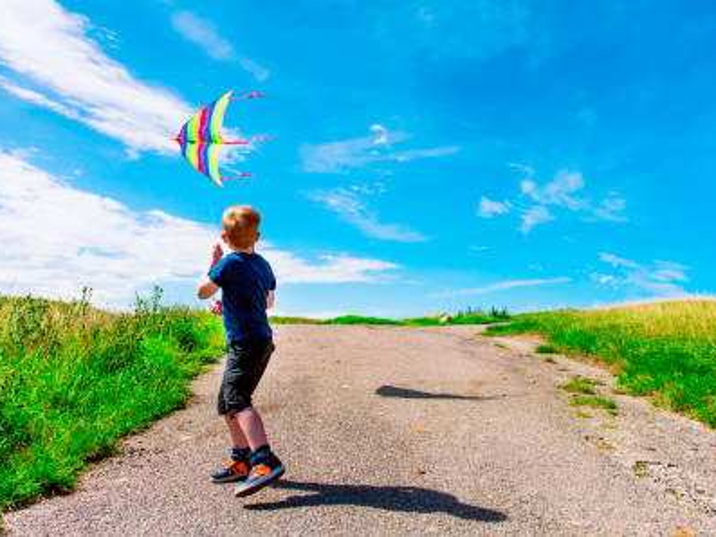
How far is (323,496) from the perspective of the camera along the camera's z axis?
13.6 feet

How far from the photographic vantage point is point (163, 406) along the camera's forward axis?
6.58 m

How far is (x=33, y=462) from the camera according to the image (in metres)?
4.42

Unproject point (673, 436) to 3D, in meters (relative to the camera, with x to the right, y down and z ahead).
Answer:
(3.75, 2.01, 6.12)

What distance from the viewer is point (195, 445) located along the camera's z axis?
17.7 ft

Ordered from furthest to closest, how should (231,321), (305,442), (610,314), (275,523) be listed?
(610,314)
(305,442)
(231,321)
(275,523)

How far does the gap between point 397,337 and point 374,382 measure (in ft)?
22.0

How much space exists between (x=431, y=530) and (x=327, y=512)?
0.78m

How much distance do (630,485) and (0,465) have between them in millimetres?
5392

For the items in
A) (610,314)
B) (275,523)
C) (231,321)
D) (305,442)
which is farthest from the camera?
(610,314)

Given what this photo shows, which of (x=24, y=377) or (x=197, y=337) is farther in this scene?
(x=197, y=337)

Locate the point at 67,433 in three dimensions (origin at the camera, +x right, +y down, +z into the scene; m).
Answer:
(-2.75, 1.57, 5.01)

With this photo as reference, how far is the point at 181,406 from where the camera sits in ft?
22.5

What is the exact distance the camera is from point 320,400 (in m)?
7.22

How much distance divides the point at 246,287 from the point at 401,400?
3778 millimetres

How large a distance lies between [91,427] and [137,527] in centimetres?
206

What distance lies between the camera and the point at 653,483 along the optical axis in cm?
471

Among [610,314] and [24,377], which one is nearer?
[24,377]

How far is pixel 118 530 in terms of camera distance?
360 centimetres

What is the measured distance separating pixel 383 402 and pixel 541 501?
10.8 feet

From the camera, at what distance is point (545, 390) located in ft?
27.7

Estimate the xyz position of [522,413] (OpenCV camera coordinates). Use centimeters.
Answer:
(218, 194, 690)

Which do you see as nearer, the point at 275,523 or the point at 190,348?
the point at 275,523
